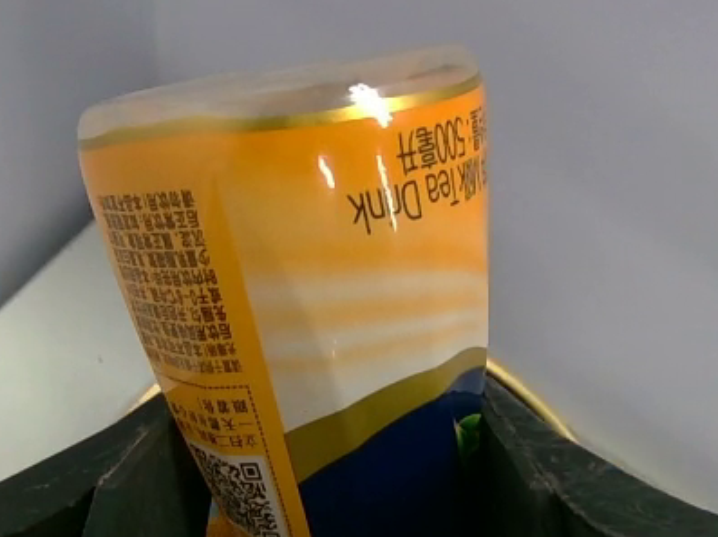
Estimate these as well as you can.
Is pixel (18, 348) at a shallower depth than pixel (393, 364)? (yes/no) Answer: no
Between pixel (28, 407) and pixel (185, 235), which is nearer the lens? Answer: pixel (185, 235)
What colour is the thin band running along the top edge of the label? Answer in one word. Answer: Gold
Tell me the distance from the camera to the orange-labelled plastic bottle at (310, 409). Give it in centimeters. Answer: 9.6 centimetres
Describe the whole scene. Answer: A drink container with printed text on its wrap is held upside down in front of the camera, between dark shapes in the lower corners. Behind it are a plain greyish wall and a pale surface, with part of a curved gold-coloured rim showing.
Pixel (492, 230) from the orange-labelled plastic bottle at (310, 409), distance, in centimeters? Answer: 42.5 centimetres
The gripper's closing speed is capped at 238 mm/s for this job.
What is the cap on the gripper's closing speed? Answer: The gripper's closing speed is capped at 238 mm/s.
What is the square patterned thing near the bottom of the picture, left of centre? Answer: It is a QR code printed on the packaging.
